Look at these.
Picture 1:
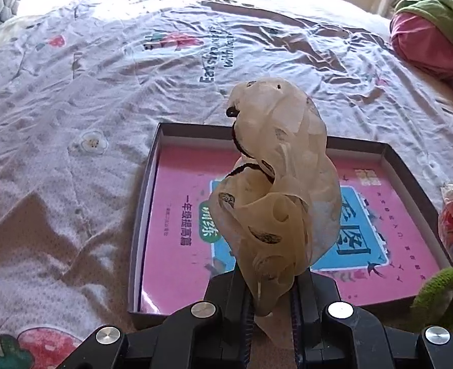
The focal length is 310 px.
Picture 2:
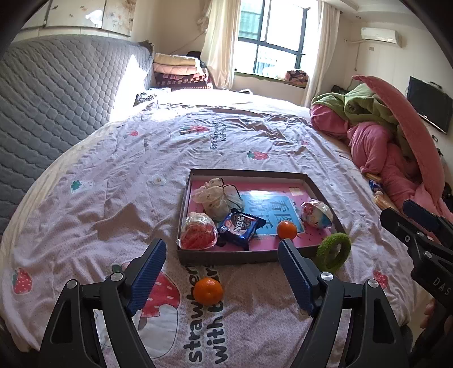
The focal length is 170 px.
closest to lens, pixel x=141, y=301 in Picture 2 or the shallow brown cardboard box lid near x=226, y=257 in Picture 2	pixel x=141, y=301 in Picture 2
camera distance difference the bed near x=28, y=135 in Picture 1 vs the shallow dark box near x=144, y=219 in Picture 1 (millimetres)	44
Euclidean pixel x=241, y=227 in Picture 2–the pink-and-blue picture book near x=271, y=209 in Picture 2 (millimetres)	106
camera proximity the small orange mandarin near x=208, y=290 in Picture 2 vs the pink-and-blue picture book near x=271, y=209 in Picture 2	small orange mandarin
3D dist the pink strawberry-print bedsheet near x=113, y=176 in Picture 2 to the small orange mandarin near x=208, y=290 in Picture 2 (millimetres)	364
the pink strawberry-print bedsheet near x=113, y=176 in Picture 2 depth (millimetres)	383
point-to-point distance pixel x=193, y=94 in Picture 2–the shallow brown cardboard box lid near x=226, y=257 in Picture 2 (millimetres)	1345
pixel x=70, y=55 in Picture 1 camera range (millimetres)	462
